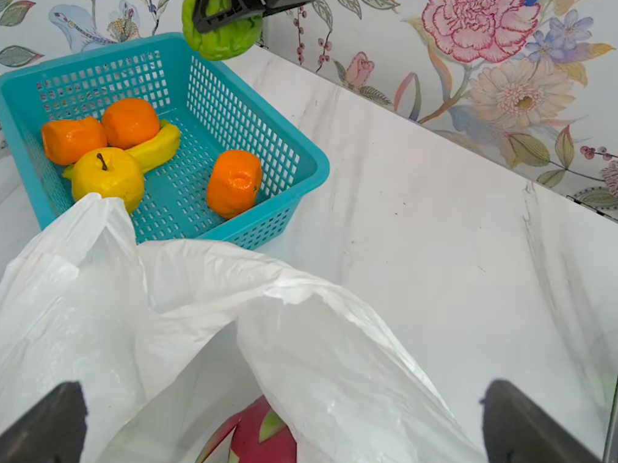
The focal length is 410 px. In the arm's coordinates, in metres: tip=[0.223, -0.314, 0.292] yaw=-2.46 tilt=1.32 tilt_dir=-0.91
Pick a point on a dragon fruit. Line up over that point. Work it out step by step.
Dragon fruit: pixel (256, 456)
Spot straight below the gripper: below the image
Error right in the image: about -0.005 m
Error up in the image: about 0.051 m
Image right, in the arm's axes = (cos(yaw), sin(yaw)) = (cos(-2.46), sin(-2.46)) = (-0.777, -0.630)
Image up, in the arm's axes = (-sin(yaw), cos(yaw)) = (0.630, -0.777)
Move = error right * image right + error up * image up = -0.005 * (-0.777, -0.630) + 0.051 * (0.630, -0.777) = (0.036, -0.036) m
New position = tip + move = (0.223, -0.314) + (0.036, -0.036) = (0.259, -0.350) m
Length of the move = sqrt(0.036^2 + (-0.036)^2) = 0.051 m
Lined up already (within 0.02 m)? 0.051 >= 0.02, so no
